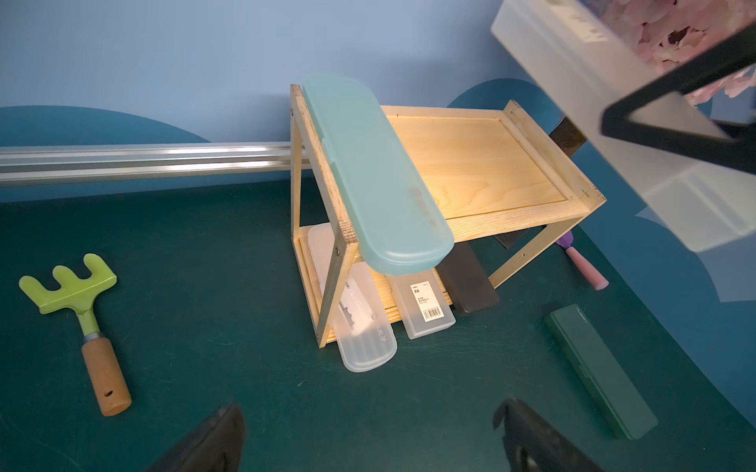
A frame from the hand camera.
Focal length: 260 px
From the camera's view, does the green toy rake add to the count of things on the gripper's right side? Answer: No
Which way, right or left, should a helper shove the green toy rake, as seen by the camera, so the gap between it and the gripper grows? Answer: Left
